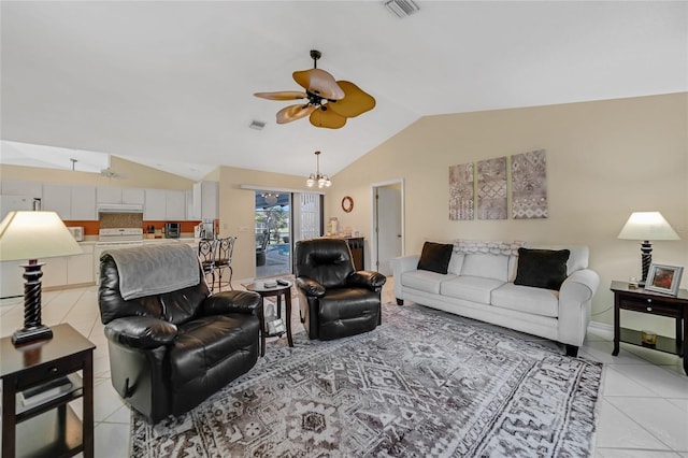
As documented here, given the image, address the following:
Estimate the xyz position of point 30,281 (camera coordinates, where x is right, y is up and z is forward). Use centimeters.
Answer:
(-171, -28, 149)

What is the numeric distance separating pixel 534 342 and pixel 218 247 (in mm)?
4477

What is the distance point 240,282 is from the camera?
17.9ft

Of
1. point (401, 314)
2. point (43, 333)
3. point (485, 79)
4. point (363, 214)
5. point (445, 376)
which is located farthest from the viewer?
point (363, 214)

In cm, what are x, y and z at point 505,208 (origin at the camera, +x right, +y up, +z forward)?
(218, 28, 368)

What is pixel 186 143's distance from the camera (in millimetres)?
4367

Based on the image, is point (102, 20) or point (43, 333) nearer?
point (43, 333)

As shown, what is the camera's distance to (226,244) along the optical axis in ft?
15.6

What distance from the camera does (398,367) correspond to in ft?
7.47

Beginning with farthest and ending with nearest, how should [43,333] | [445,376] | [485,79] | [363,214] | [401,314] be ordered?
1. [363,214]
2. [401,314]
3. [485,79]
4. [445,376]
5. [43,333]

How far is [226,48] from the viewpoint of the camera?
2633mm

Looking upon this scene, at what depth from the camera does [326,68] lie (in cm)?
306

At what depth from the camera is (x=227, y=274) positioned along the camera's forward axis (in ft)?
18.1

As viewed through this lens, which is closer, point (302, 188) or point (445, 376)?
point (445, 376)

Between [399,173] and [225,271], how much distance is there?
3963 millimetres

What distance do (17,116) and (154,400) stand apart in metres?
4.05

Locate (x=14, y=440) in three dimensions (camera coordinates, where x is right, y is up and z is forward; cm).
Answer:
(-137, -88, 114)

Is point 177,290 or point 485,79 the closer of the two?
point 177,290

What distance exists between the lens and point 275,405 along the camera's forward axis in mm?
1799

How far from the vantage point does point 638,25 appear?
1.81 metres

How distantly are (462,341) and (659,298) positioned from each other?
156cm

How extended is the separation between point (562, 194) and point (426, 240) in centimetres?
195

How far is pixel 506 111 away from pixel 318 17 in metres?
2.75
